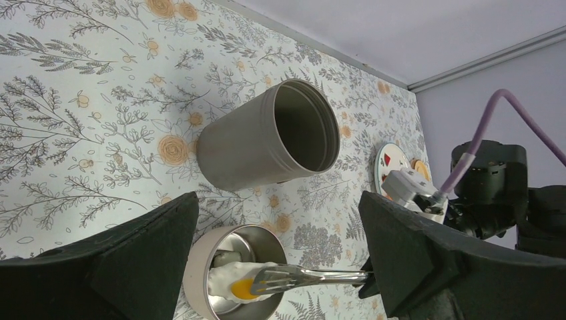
In a straight line, is the beige round dish located at <248, 239> more than 60 cm from where the gripper's fingertips are?
[a] No
[b] Yes
a
Based on this photo, does the egg appear left of the end effector?
[a] No
[b] Yes
b
